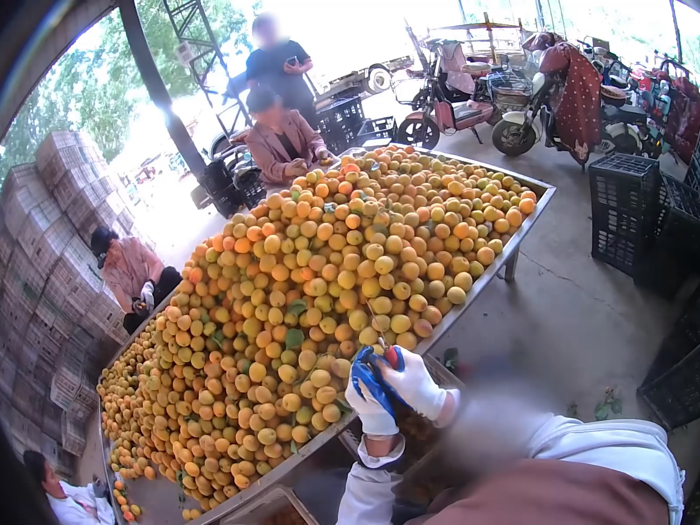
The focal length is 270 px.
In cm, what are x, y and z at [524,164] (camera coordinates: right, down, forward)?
(131.3, -77.1, 164.0)

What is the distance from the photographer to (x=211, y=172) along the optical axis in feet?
8.353

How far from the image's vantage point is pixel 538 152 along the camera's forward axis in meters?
1.607

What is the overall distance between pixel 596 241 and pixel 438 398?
3.857 ft

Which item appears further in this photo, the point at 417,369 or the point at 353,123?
the point at 353,123

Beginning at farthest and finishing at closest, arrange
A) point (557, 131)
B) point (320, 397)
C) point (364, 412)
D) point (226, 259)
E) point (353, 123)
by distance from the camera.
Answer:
point (353, 123), point (557, 131), point (226, 259), point (320, 397), point (364, 412)

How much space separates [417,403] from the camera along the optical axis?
0.369 meters

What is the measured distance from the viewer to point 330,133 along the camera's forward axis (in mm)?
2472

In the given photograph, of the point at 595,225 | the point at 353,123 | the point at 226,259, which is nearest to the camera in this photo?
the point at 226,259

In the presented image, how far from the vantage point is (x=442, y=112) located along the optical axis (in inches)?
72.46

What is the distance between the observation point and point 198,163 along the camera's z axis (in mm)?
2560

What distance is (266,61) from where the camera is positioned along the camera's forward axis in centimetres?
168.4

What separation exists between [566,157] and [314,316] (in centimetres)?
208.0

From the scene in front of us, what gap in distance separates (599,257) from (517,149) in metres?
1.134

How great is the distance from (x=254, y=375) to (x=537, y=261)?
1.270 meters

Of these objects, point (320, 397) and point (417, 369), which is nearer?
point (417, 369)

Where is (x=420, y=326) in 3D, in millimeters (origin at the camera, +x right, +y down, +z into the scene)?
(156, 143, 569)

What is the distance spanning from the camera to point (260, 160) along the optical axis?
4.503ft

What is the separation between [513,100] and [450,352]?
157.0 centimetres

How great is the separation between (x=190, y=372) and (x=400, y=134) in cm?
217.1

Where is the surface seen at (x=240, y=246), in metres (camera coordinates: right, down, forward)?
(-0.304, -0.045, 0.704)

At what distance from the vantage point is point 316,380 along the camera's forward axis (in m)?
0.534
